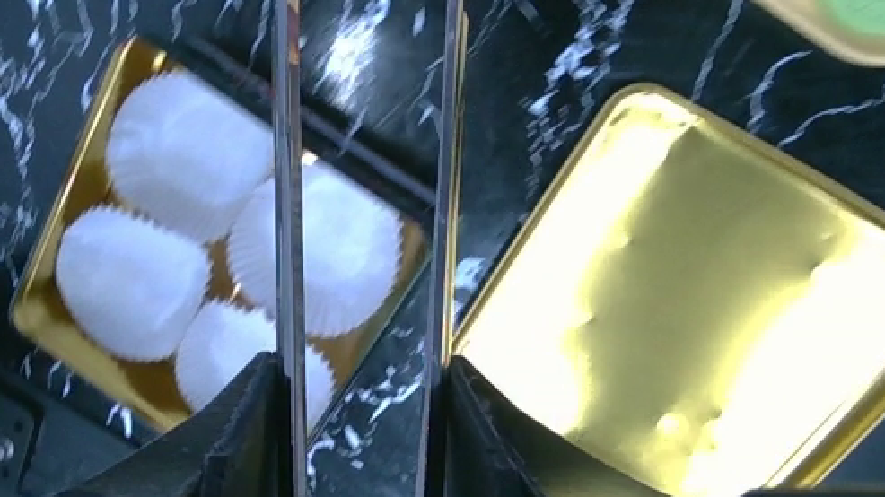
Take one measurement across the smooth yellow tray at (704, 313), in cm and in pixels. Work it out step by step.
Actual size ≈ 17.8 cm
Edge pixels: (536, 212), (881, 418)
Size in pixels = √((881 − 536)² + (418 − 212)²) = 402 px
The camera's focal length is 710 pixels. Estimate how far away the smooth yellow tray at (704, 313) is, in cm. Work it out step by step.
Distance from the camera = focal length × actual size ÷ size in pixels = 710 × 17.8 ÷ 402 = 31.4 cm
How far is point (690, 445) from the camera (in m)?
0.341
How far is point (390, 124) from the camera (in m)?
0.338
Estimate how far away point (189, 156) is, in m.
0.356
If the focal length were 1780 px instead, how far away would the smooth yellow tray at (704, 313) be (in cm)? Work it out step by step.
Distance from the camera = focal length × actual size ÷ size in pixels = 1780 × 17.8 ÷ 402 = 78.8 cm
